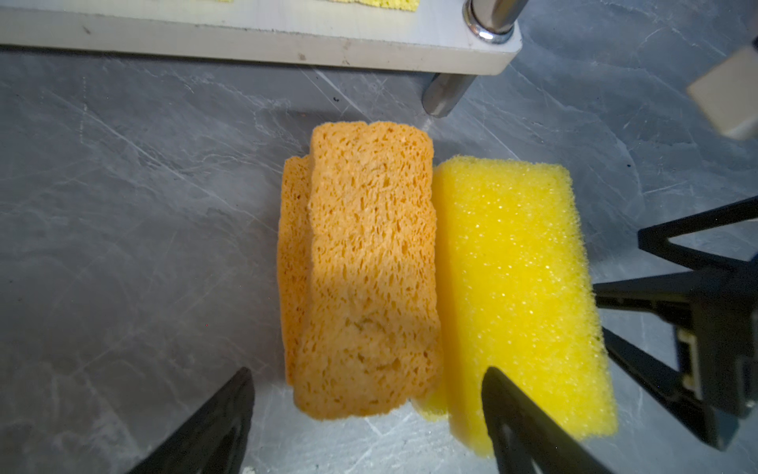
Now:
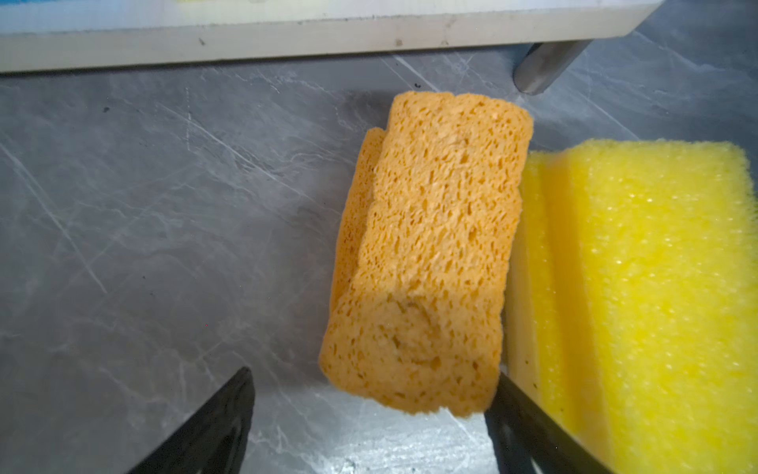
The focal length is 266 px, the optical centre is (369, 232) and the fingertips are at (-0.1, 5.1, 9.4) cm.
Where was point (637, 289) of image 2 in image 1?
[487, 279]
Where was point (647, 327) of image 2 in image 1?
[494, 310]
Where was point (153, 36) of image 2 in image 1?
[24, 18]
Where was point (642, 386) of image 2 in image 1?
[488, 359]
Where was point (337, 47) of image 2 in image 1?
[240, 54]
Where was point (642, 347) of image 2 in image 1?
[490, 328]
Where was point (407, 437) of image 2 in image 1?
[311, 434]
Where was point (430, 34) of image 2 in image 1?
[331, 53]
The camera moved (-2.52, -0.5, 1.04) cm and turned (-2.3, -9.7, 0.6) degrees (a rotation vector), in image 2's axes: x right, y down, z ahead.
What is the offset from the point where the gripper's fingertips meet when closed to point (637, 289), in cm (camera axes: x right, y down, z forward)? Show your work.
Same point in image 1: (487, 279)
Lens distortion: small
Corrected for the turn = (487, 279) rotated by (2.3, 9.7, -0.6) degrees = (545, 270)
Shift in x = 545 - 637 = -92 px
Pixels from centre = 545 - 369 = 176 px
Depth = (focal length · move right - pixels from centre · move ahead) / shift = (266 · (-2.52) - 176 · 1.04) / (-92) = (-670.32 - 183.04) / (-92) = -853.36 / (-92) = 9.3 cm
Right of the camera = (x - centre x) · depth / focal length = (637 - 369) · 9.3 / 266 = 9.4 cm
Down from the camera = (y - centre y) · depth / focal length = (289 - 232) · 9.3 / 266 = 2.0 cm
From the fingertips = (right, down, depth) - fingertips = (9.4, 2.0, 9.3) - (-0.1, 5.1, 9.4) = (9.5, -3.1, -0.1) cm
Would closing now pinch that exact spot? no
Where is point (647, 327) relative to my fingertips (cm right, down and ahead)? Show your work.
Same point in image 1: (494, 310)
Lens distortion: small
Corrected for the turn = (494, 310) rotated by (2.3, 9.7, -0.6) degrees = (553, 304)
Shift in x = 553 - 647 = -94 px
Pixels from centre = 553 - 369 = 184 px
Depth = (focal length · move right - pixels from centre · move ahead) / shift = (266 · (-2.52) - 184 · 1.04) / (-94) = (-670.32 - 191.36) / (-94) = -861.68 / (-94) = 9.2 cm
Right of the camera ≈ 9.6 cm
Down from the camera ≈ 3.1 cm
From the fingertips = (right, down, depth) - fingertips = (9.6, 3.1, 9.2) - (-0.1, 5.1, 9.4) = (9.7, -2.0, -0.2) cm
Would closing now pinch that exact spot? no
